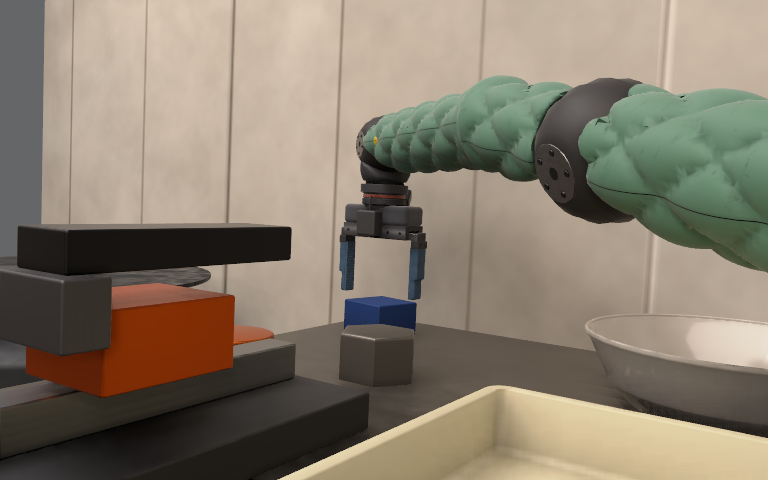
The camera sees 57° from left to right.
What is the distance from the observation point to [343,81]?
128.2 cm

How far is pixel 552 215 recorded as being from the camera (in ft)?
3.501

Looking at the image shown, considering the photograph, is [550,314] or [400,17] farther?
[400,17]

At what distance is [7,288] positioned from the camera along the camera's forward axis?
15.41 inches

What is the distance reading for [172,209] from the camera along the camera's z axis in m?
1.554

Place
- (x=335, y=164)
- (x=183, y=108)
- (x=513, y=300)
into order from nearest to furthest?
(x=513, y=300) → (x=335, y=164) → (x=183, y=108)

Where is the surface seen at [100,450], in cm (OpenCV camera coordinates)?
(-16.5, 12.3, 41.3)

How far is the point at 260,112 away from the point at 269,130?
0.145 ft

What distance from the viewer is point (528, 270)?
1.091 meters

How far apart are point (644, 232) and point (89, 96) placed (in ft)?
4.400

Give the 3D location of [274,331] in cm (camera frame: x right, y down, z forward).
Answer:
(-21.5, 18.0, 139.2)

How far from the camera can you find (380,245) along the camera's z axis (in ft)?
4.086

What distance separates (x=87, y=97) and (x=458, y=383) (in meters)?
1.371

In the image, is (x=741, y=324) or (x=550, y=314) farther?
(x=550, y=314)

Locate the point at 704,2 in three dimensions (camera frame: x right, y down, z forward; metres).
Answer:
(0.426, -0.316, 0.942)

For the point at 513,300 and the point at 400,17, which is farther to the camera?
the point at 400,17

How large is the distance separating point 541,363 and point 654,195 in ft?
1.293

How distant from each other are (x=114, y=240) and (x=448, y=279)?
0.815 metres

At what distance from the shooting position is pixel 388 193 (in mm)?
1012

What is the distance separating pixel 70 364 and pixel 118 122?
1362mm

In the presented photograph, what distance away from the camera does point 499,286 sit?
3.671 feet

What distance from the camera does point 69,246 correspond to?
0.378 m

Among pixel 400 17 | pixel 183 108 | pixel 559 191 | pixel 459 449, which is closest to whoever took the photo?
pixel 459 449
